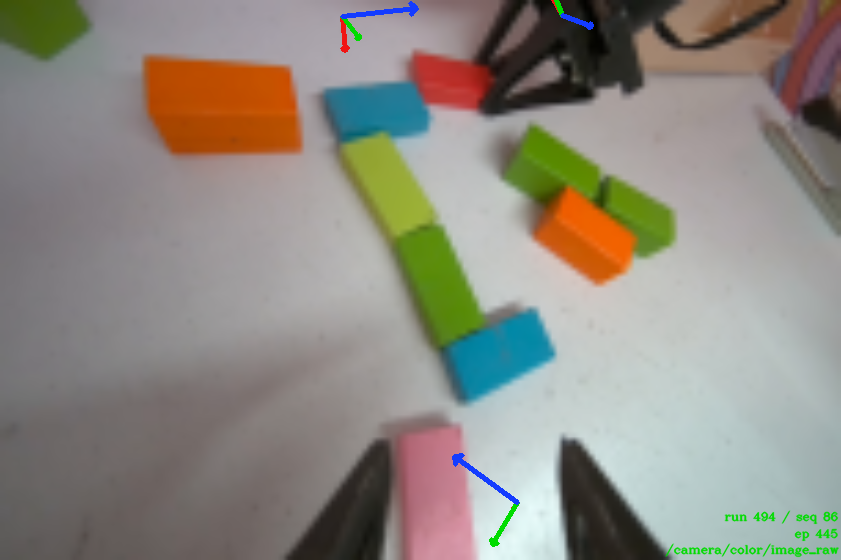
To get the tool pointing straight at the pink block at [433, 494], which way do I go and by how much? Left 1.7 cm, then down 6.3 cm
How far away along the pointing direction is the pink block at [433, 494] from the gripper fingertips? 2.9 cm
